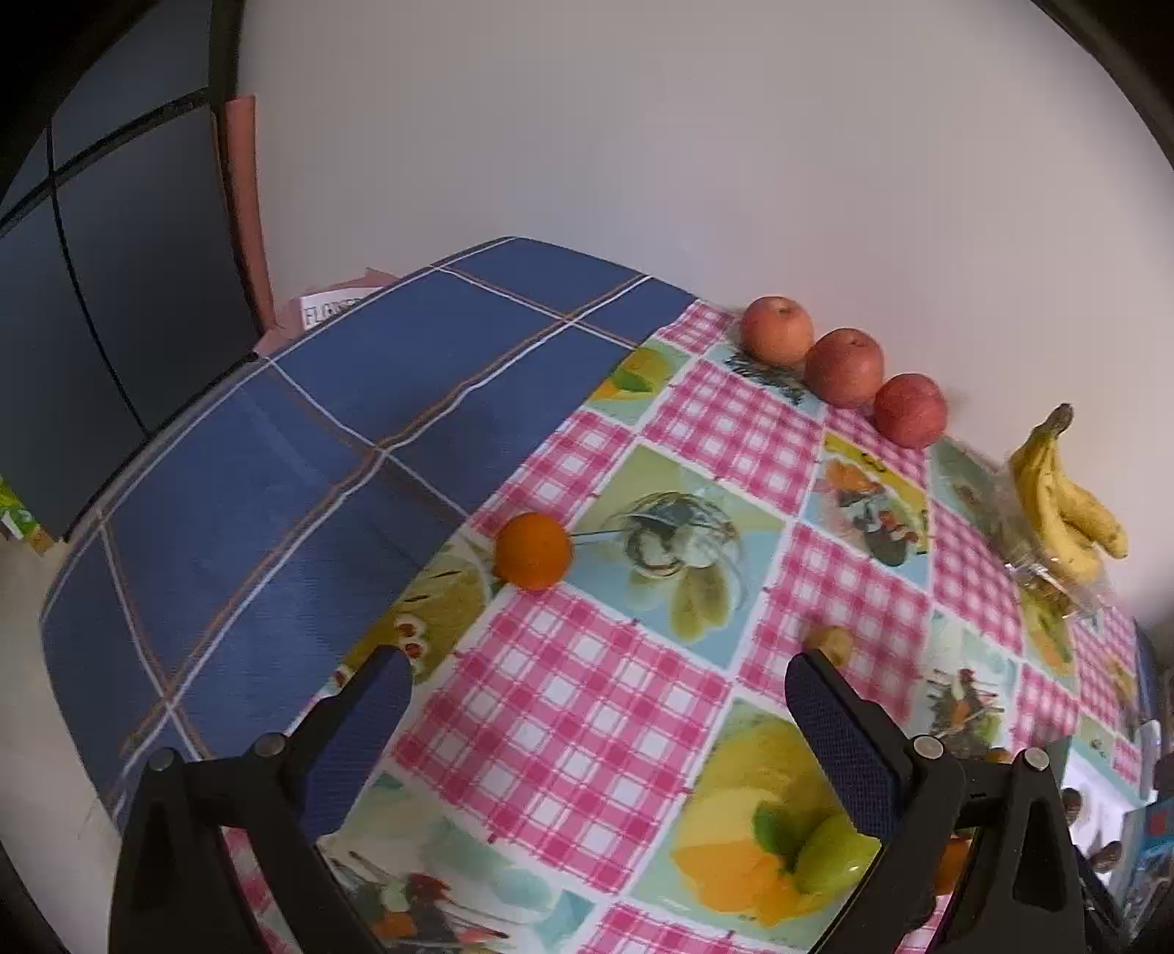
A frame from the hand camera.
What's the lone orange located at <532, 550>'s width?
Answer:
4 centimetres
